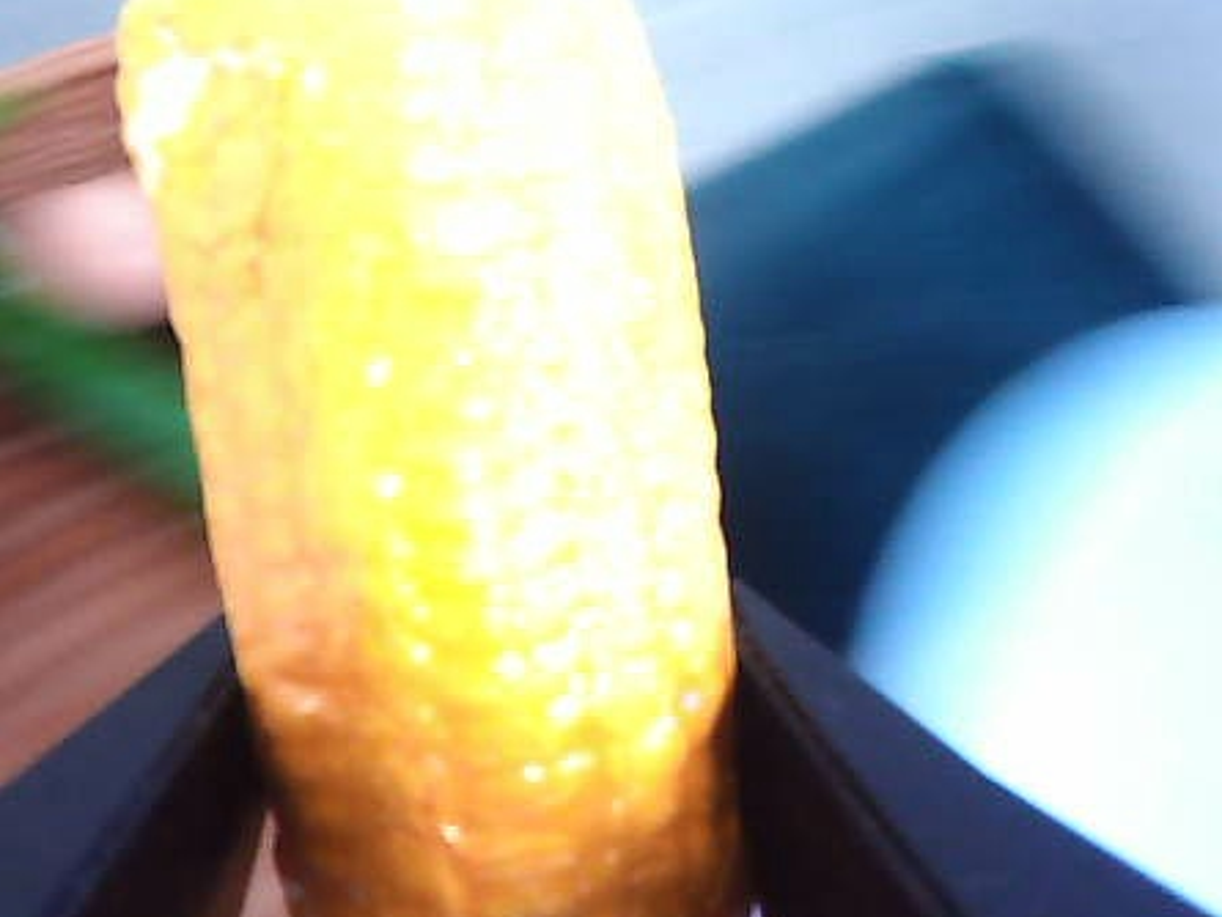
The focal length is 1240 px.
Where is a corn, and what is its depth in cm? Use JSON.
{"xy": [427, 377], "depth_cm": 8.4}
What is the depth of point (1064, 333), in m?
0.434
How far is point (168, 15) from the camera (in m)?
0.091
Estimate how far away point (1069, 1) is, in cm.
51.6
